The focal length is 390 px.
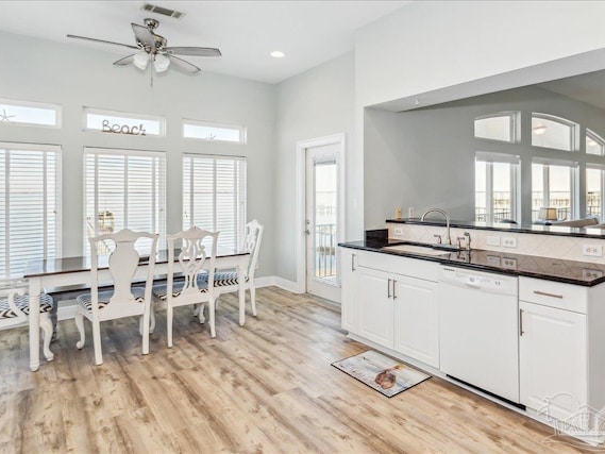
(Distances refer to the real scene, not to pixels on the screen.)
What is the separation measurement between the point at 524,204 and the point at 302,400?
18.8 ft

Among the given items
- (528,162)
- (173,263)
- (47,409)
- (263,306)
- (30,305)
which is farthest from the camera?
(528,162)

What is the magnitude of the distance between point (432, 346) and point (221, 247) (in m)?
3.01

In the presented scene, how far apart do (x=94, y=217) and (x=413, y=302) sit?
12.5 ft

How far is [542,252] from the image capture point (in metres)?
2.99

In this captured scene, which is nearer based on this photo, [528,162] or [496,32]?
[496,32]

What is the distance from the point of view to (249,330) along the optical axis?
4213 millimetres

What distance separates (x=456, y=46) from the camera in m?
3.26

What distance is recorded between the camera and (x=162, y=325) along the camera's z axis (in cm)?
440

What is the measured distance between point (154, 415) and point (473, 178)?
5.19m

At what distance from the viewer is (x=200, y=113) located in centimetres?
554

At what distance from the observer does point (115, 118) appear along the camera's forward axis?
4927 millimetres

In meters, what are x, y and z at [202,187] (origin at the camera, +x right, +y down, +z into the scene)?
(-1.42, -0.56, 5.60)

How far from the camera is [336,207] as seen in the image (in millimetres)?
5243

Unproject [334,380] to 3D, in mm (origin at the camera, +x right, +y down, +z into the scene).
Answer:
(247, 1188, 3057)

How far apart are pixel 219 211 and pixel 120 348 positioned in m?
2.51

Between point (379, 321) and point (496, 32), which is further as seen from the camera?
point (379, 321)

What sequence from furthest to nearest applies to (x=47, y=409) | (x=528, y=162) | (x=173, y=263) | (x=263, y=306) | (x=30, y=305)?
(x=528, y=162), (x=263, y=306), (x=173, y=263), (x=30, y=305), (x=47, y=409)

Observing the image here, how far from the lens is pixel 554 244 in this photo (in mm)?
2916

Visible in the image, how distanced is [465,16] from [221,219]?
3.94m

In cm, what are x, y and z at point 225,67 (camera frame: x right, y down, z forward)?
(-106, -220, 543)

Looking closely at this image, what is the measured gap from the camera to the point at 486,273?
8.75ft

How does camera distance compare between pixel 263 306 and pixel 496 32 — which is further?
pixel 263 306
